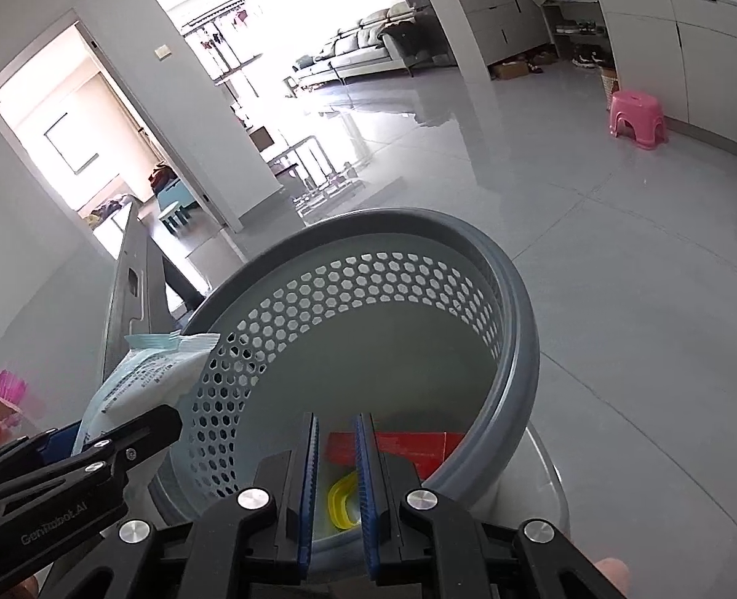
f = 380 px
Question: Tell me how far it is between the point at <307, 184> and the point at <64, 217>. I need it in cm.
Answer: 165.0

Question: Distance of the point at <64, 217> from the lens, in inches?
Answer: 69.6

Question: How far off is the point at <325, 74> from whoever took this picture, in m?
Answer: 5.125

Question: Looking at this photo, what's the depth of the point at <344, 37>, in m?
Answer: 4.956

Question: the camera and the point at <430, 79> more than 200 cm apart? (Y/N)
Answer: Y

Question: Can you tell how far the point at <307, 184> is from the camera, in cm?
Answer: 247.8

